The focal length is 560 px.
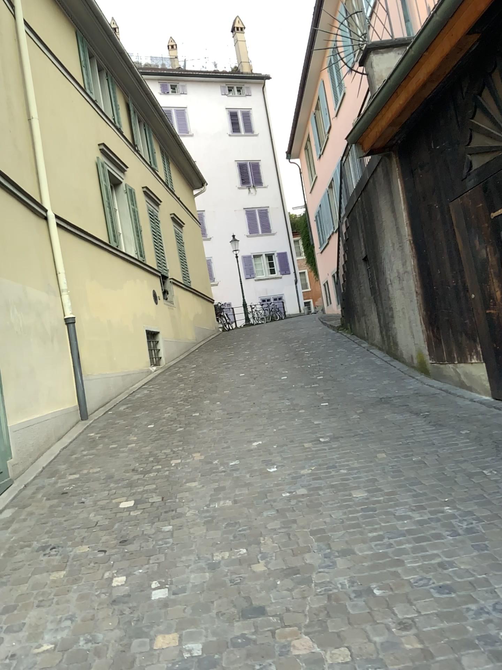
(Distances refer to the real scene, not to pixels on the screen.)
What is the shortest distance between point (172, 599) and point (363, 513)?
4.31 ft

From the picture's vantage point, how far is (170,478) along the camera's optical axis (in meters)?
4.69

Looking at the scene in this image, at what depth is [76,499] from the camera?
450 cm

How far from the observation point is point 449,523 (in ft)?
10.4

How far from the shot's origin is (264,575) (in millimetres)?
2834

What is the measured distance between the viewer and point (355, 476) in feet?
13.5

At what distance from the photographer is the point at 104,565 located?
3.19m

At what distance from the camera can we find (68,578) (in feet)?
10.1

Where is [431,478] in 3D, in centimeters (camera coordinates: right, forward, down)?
(124, 386, 101)

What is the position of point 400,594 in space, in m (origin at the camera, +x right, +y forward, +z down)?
(0.67, 2.52, 1.18)

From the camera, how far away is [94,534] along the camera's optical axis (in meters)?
3.69

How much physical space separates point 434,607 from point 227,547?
1.24m

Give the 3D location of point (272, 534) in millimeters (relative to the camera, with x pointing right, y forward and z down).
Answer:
(119, 3322, 1194)

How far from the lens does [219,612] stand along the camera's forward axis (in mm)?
2561
